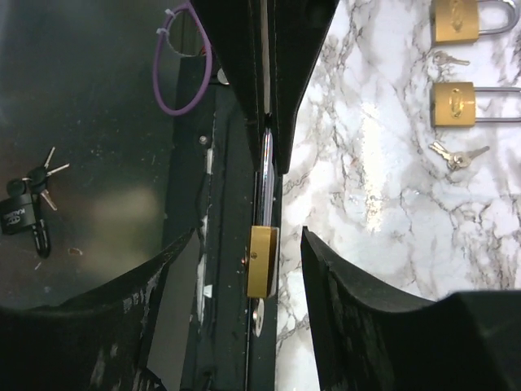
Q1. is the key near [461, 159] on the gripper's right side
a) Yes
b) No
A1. a

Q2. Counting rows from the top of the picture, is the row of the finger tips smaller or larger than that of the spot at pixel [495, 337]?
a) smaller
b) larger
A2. a

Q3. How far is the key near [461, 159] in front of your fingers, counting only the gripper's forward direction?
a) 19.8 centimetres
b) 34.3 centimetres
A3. a

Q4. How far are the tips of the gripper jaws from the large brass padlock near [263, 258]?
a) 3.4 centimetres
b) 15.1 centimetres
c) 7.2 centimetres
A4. a

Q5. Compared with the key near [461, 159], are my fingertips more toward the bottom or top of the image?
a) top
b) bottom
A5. b

